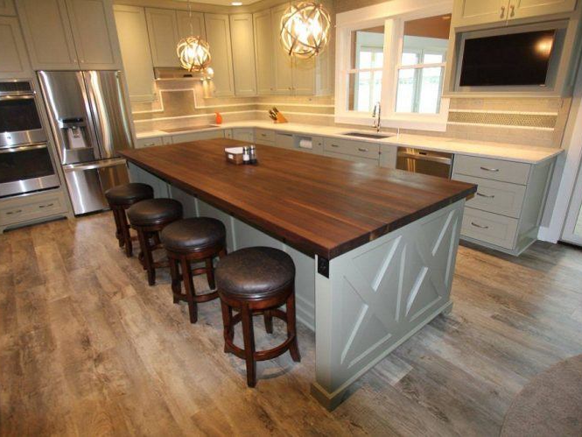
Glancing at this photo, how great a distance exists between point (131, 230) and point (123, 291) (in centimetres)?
135

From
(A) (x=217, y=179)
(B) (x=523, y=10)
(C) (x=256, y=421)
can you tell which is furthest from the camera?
(B) (x=523, y=10)

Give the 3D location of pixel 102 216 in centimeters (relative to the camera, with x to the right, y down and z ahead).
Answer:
(-241, -2, 431)

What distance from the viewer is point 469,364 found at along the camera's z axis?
1874 mm

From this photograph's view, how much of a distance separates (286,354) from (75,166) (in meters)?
3.65

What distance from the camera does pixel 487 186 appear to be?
115 inches

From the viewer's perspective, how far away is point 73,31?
379 centimetres

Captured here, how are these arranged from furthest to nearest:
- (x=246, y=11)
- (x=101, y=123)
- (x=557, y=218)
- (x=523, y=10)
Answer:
(x=246, y=11), (x=101, y=123), (x=557, y=218), (x=523, y=10)

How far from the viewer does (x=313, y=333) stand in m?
2.15

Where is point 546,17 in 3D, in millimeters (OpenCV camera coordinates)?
(1922, -1507, 2532)

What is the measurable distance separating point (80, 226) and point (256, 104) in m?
3.76

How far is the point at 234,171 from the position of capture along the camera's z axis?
2410 millimetres

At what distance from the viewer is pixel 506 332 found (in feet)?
6.89

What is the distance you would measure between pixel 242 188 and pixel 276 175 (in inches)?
13.7

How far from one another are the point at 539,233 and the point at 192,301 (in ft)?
10.7

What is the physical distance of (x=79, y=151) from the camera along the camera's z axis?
4.07 meters

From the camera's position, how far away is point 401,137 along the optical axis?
3875mm

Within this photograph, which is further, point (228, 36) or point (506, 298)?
point (228, 36)

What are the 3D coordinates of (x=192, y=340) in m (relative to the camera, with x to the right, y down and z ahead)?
(-0.62, 0.77, 2.12)

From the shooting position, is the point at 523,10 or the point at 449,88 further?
the point at 449,88

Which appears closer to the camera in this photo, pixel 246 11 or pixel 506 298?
pixel 506 298

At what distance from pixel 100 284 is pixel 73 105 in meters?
2.37

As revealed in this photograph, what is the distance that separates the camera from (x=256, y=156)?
287cm
